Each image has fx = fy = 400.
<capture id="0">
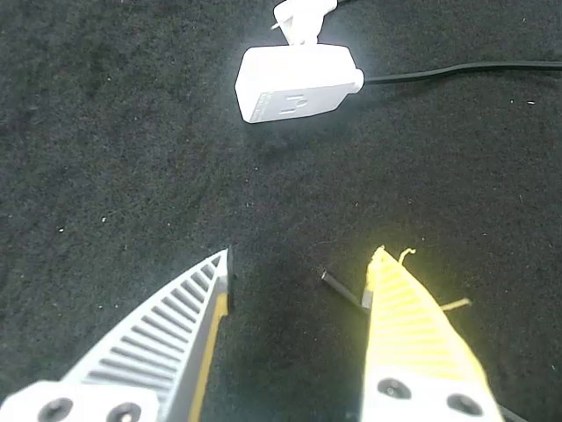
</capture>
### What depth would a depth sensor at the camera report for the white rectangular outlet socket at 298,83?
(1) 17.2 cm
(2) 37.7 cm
1

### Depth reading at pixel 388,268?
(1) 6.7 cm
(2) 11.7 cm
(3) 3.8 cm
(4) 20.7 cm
2

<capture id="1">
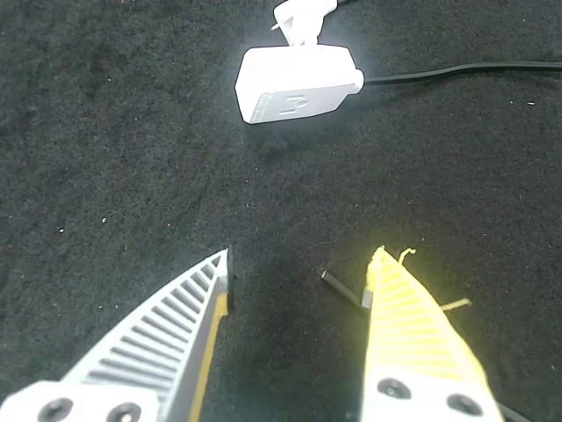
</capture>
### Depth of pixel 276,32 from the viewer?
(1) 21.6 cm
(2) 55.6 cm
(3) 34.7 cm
1

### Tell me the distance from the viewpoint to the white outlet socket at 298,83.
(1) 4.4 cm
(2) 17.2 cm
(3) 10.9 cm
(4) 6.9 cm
2

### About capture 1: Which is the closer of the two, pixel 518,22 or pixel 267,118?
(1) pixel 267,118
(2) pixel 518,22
1

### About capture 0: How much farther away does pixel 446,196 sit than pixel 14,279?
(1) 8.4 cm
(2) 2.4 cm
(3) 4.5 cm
3

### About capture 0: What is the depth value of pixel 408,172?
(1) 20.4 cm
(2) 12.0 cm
1

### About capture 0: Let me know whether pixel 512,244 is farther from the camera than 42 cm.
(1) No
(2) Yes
1

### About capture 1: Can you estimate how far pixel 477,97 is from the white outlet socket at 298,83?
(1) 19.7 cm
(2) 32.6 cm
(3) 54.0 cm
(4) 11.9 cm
4

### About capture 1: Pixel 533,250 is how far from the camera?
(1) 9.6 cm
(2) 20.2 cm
2

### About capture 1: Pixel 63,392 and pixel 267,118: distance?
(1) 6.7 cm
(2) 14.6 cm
2

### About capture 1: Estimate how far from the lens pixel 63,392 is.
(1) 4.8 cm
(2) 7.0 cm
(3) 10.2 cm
2

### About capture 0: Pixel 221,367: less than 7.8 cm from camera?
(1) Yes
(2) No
2

